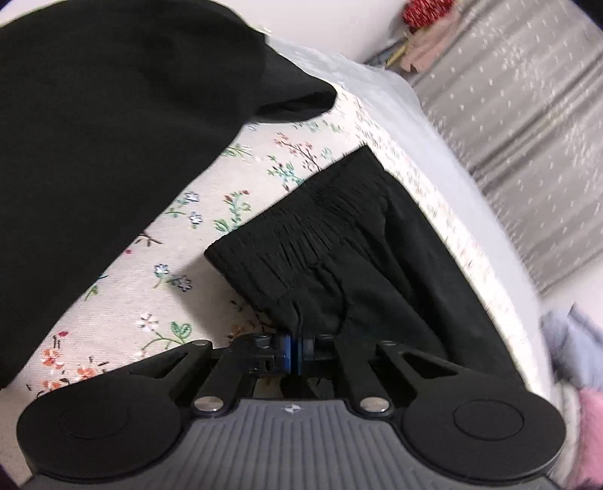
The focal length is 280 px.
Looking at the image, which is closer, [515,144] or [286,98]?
[286,98]

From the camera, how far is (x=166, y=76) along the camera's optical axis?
0.15 metres

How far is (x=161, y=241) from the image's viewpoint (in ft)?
0.46

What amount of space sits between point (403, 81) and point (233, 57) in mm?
1113

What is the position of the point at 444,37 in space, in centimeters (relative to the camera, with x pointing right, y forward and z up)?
(101.7, 126.2, 148.9)

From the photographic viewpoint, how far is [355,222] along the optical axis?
0.23 meters

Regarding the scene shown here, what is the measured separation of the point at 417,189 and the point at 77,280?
43.9 cm

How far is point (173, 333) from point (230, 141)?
0.470ft

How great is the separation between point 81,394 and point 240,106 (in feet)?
0.70

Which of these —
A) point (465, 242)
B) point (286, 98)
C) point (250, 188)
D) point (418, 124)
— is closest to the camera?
point (250, 188)

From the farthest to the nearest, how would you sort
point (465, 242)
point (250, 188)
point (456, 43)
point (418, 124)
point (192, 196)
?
point (456, 43), point (418, 124), point (465, 242), point (250, 188), point (192, 196)

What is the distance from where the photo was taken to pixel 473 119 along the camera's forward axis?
4.836ft

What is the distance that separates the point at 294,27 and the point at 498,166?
5.115ft

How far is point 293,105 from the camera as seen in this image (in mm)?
274

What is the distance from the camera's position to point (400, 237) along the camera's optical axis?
242 mm

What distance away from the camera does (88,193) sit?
104 mm

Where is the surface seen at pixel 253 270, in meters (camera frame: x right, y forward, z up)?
(-0.022, 0.147, -0.007)

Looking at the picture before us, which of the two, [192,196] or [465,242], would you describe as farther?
[465,242]

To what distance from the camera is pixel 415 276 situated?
22.8 centimetres

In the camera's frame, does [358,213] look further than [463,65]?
No

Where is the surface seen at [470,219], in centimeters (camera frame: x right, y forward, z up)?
(42.5, 58.0, 8.8)

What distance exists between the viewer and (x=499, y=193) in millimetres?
1563

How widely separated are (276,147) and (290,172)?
0.103 ft
